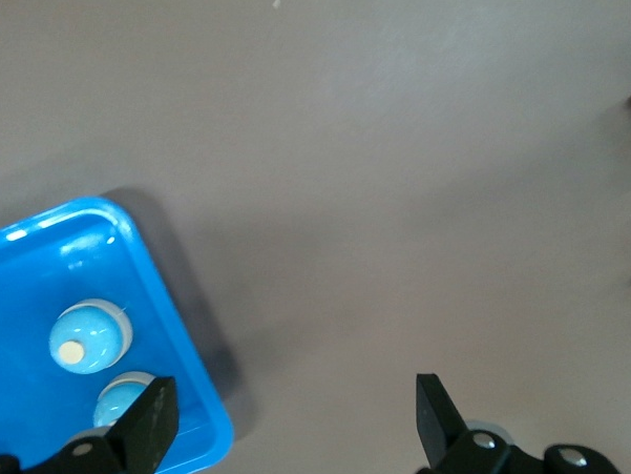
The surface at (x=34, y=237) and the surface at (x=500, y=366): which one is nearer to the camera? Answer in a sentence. From the camera's viewpoint, the closer of the surface at (x=34, y=237) and the surface at (x=500, y=366) is the surface at (x=34, y=237).
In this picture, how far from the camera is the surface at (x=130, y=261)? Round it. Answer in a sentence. The surface at (x=130, y=261) has a depth from the camera of 37 centimetres.
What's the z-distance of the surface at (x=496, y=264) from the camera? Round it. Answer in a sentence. From the viewpoint of this photo, the surface at (x=496, y=264) is 37 centimetres away.
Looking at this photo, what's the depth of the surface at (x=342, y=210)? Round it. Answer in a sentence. The surface at (x=342, y=210) has a depth from the camera of 36 centimetres.
